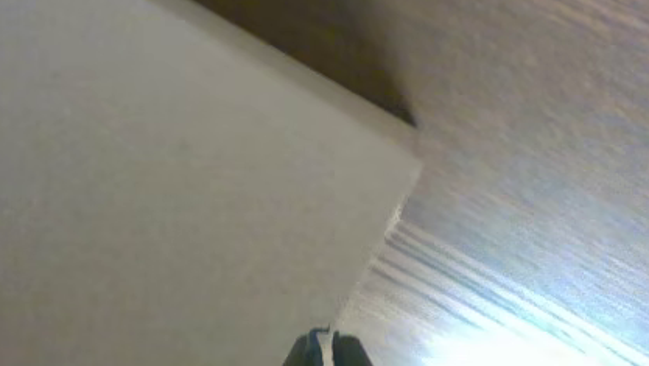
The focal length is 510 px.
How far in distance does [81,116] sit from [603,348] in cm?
29.0

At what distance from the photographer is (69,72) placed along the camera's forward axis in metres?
0.16

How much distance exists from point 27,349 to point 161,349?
0.03 metres

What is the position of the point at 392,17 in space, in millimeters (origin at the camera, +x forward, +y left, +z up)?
(266, -36, 88)

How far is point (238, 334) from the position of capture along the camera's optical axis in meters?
0.14

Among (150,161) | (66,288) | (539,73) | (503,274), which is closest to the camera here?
(66,288)

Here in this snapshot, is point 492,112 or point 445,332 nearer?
point 492,112

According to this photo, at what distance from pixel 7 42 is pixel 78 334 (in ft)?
0.32

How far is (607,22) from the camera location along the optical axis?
248 millimetres

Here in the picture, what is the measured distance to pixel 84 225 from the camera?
142 millimetres

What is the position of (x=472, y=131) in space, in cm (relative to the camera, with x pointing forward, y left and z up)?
(27.2, -8.0, 2.8)

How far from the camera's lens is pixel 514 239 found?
28.0 centimetres

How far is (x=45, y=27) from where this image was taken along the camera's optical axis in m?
0.17

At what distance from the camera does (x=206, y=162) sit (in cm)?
15.7

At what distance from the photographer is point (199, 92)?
0.17m

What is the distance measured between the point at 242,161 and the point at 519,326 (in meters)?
0.21

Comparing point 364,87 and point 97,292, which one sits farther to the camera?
point 364,87

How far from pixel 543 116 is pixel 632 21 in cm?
6.1

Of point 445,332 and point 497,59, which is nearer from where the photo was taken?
point 497,59

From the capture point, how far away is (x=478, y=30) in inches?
10.23

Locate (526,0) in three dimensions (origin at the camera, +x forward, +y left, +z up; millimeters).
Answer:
(253, -103, 92)

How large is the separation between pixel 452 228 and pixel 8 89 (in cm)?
22.0

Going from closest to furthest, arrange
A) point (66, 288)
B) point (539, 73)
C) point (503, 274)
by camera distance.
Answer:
point (66, 288) < point (539, 73) < point (503, 274)
